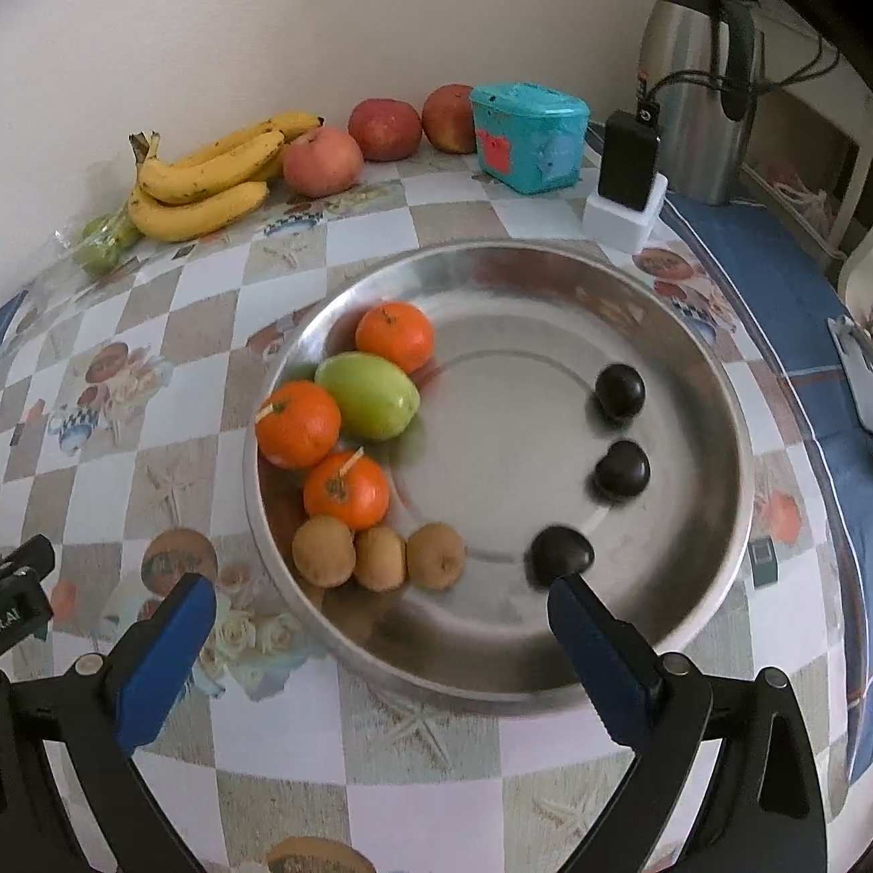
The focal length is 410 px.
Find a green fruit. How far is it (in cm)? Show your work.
Pixel: (368, 395)
Edge pixels: (347, 352), (394, 438)
Apparent span = √((394 − 347)² + (438 − 352)²) = 98 px
True span ≈ 4.6 cm
Depth = focal length × true span / apparent span = 410 × 4.6 / 98 = 19.2 cm
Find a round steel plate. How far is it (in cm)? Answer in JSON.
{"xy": [516, 283], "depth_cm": 21.7}
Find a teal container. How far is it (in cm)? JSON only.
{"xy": [529, 138], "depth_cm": 22.5}
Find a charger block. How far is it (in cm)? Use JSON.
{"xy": [626, 189], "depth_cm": 20.0}
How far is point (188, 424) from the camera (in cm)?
23.7
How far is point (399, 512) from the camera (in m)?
0.189
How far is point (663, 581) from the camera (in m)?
0.142
